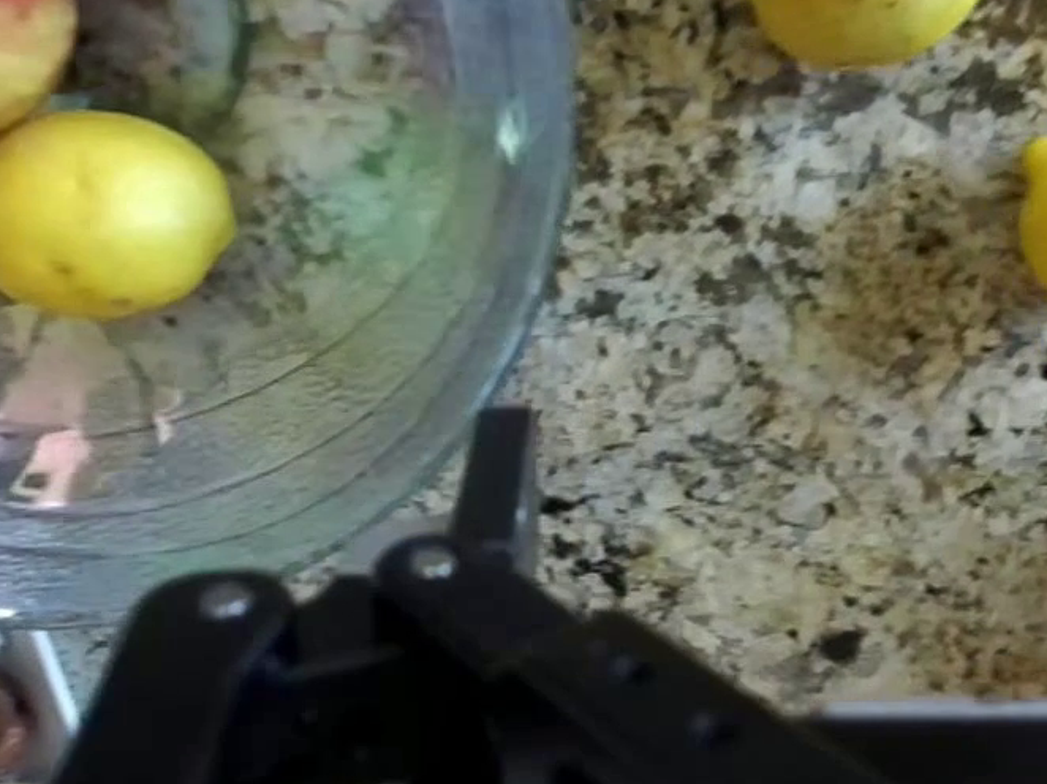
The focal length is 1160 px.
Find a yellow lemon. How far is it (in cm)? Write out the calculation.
Location: (95, 214)
Endpoints: (74, 315), (124, 114)
Apparent span = √((124 - 74)² + (315 - 114)²) = 207 px
Physical span ≈ 5.6 cm
Distance from the camera = focal length × physical span / apparent span = 1160 × 5.6 / 207 = 31.4 cm
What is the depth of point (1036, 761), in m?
0.092
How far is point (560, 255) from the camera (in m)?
0.375
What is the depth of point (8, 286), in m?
0.309
